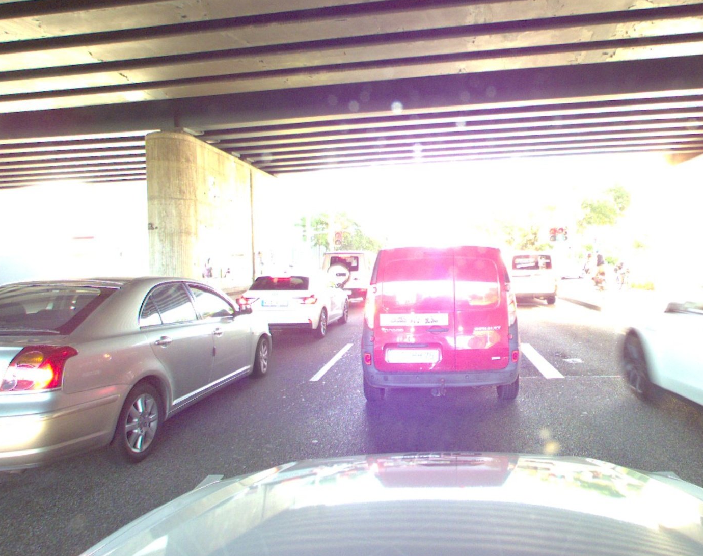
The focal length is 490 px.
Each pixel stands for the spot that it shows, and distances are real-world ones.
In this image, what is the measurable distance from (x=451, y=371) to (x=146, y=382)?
9.02ft

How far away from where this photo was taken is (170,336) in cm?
469

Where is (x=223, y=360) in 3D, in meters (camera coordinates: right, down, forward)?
(-1.36, 0.90, 5.88)

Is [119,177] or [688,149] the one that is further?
[119,177]

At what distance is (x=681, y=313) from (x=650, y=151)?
1496 cm

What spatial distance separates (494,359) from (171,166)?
35.3 ft

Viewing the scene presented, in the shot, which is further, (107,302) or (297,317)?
(297,317)

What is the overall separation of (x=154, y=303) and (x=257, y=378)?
2.44 metres

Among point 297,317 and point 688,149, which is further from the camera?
point 688,149

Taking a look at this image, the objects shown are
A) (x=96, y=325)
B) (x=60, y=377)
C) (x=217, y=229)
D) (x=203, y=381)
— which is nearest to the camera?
(x=60, y=377)

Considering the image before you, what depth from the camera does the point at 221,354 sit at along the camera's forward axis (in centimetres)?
568

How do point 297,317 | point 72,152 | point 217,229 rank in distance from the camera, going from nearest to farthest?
point 297,317 < point 217,229 < point 72,152

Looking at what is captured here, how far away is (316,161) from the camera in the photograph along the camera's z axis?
720 inches

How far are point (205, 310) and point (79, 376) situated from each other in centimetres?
289

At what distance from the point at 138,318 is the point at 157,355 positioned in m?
0.34

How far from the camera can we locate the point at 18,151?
55.6ft

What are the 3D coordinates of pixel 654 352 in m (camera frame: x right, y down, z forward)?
(3.18, 0.77, 4.73)

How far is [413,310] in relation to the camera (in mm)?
5168

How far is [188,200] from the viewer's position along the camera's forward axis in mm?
13522

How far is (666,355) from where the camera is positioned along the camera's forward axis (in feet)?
14.7

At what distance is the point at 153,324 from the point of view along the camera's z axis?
474 cm

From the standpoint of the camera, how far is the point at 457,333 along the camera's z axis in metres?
5.09

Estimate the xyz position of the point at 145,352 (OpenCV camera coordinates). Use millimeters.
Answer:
(-1594, 584, 4333)
